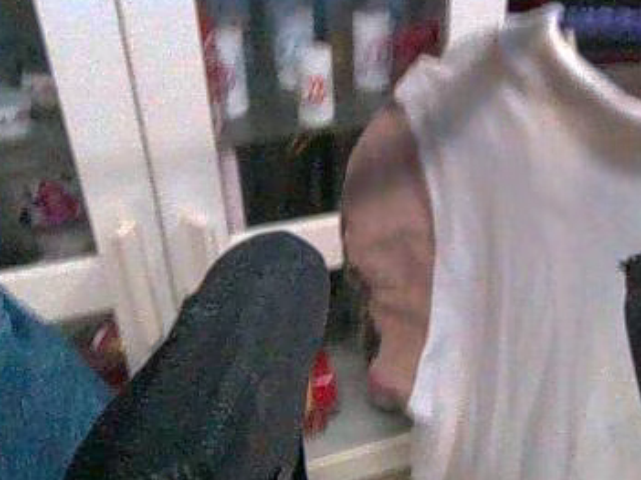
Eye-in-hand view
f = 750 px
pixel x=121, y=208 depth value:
757 millimeters.
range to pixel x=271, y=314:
82 millimeters.
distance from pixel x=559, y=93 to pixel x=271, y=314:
214 millimeters.
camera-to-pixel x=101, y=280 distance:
850 millimeters.
